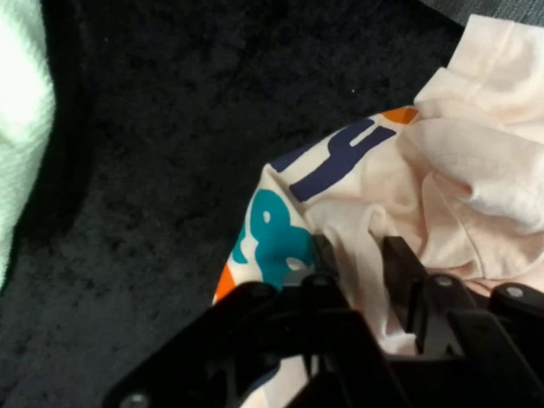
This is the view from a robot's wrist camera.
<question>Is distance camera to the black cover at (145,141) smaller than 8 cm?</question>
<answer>No.</answer>
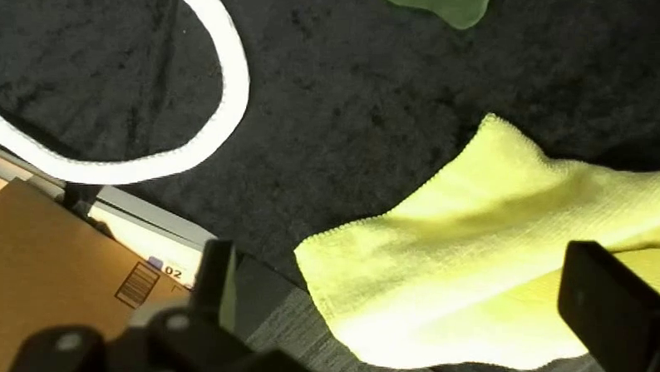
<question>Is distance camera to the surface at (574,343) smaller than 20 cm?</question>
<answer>No.</answer>
